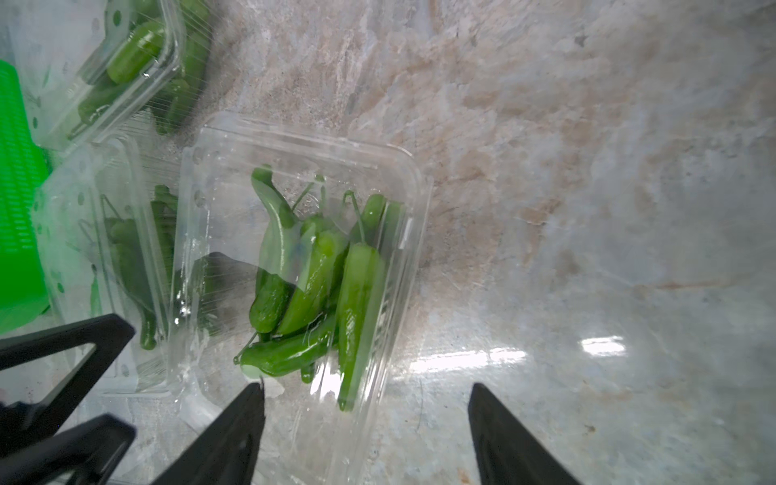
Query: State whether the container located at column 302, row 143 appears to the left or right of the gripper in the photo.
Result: Left.
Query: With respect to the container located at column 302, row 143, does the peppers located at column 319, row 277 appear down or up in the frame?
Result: Down.
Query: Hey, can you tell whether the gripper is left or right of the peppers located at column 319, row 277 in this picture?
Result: Right.
